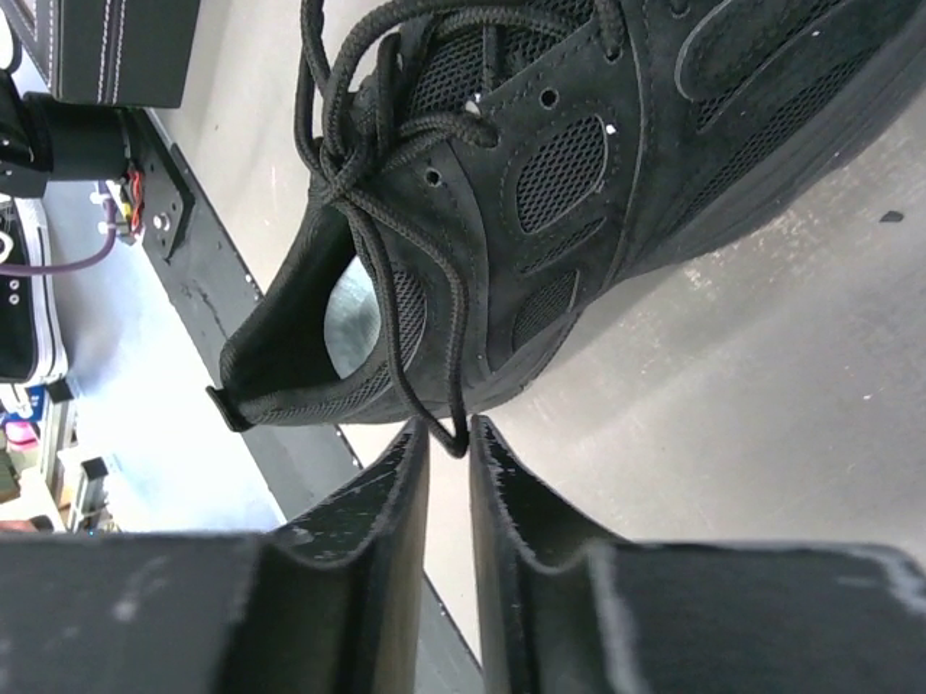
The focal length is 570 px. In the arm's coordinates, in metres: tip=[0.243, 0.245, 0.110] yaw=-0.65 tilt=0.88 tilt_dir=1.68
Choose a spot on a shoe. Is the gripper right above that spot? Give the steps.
Shoe: pixel (538, 152)
Going straight down, the gripper lands at: (612, 351)
Offset right in the picture ≈ 0.017 m (as if seen from straight overhead; perspective puts the point's pixel left of the landing spot)
Offset up in the picture ≈ 0.069 m
Picture right, in the arm's axes = (cos(yaw), sin(yaw)) = (cos(-0.65), sin(-0.65)) = (0.796, -0.605)
Picture up, in the arm's axes = (-sin(yaw), cos(yaw)) = (0.605, 0.796)
Move = offset right × picture right + offset up × picture up = 0.017 × (0.796, -0.605) + 0.069 × (0.605, 0.796) = (0.055, 0.045) m
Target = tip + move = (0.243, 0.245) + (0.055, 0.045) = (0.298, 0.290) m
Length of the move = √(0.055² + 0.045²) = 0.071 m
Lined up (within 0.02 m)? 0.071 ≥ 0.02, so no
